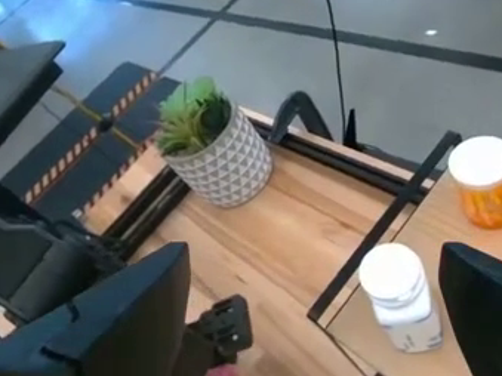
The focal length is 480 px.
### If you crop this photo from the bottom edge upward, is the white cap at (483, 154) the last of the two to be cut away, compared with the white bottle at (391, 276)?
yes

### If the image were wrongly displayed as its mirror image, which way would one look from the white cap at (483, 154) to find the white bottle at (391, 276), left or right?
right

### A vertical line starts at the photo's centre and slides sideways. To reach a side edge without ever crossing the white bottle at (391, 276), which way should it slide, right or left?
left

